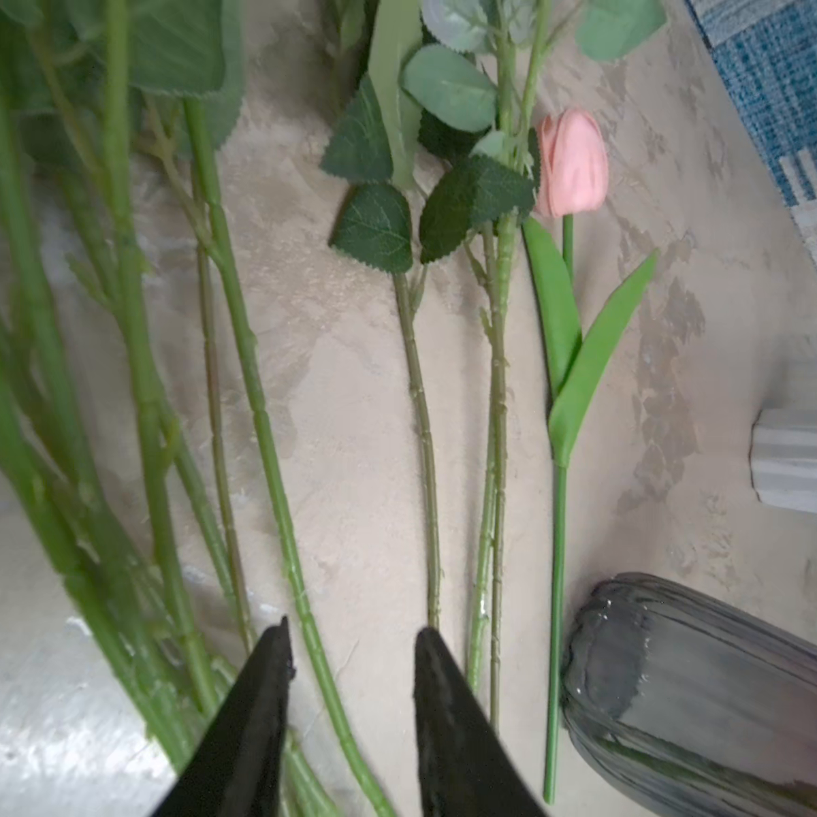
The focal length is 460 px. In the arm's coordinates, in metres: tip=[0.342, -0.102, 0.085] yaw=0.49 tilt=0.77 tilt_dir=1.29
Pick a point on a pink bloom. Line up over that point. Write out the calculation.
Pink bloom: at (577, 174)
Spot straight below the gripper: (246, 572)
Gap right in the image ≈ 0.140 m
Gap up in the image ≈ 0.151 m
Image right, in the arm's axes = (cos(yaw), sin(yaw)) = (cos(0.49), sin(0.49)) = (0.882, 0.471)
Image up, in the arm's axes = (-sin(yaw), cos(yaw)) = (-0.471, 0.882)
Move = gap right * image right + gap up * image up = 0.140 * (0.882, 0.471) + 0.151 * (-0.471, 0.882) = (0.052, 0.199) m
New position = tip + move = (0.342, -0.102) + (0.052, 0.199) = (0.394, 0.097) m
Length of the move = sqrt(0.052^2 + 0.199^2) = 0.206 m
Lined up already (within 0.02 m)? 0.206 >= 0.02, so no
